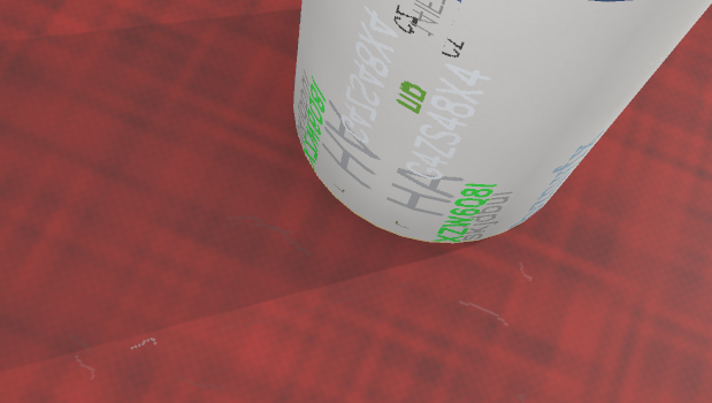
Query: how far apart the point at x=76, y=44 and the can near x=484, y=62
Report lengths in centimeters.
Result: 12.9 cm
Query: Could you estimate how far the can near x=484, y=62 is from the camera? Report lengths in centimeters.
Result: 13.7 cm
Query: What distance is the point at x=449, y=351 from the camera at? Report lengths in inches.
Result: 8.1 in
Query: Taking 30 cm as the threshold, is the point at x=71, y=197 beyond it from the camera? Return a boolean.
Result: False
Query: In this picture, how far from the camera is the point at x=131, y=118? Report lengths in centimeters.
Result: 21.9 cm
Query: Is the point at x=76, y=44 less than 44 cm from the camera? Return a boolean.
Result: True
